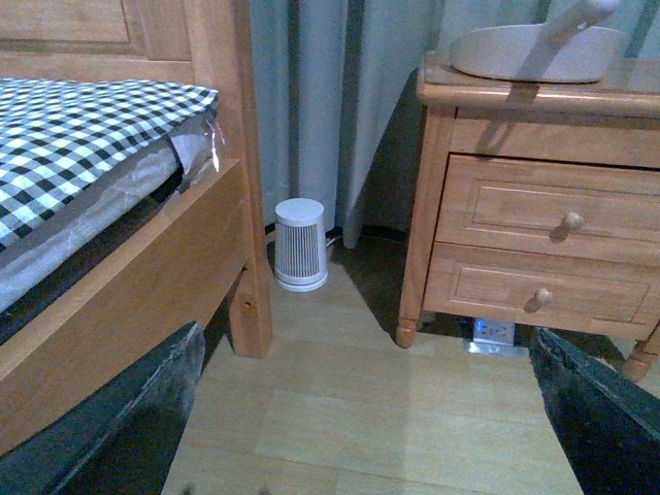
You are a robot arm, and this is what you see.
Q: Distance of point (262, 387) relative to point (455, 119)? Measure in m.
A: roughly 0.543 m
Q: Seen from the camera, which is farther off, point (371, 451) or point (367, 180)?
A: point (367, 180)
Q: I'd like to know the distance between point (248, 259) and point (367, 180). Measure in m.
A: roughly 0.464 m
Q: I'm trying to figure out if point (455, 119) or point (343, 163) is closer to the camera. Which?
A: point (455, 119)
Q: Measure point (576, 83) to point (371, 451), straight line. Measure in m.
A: roughly 0.598 m
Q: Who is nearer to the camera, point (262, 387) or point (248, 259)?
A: point (248, 259)
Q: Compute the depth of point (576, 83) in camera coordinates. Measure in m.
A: roughly 0.525 m
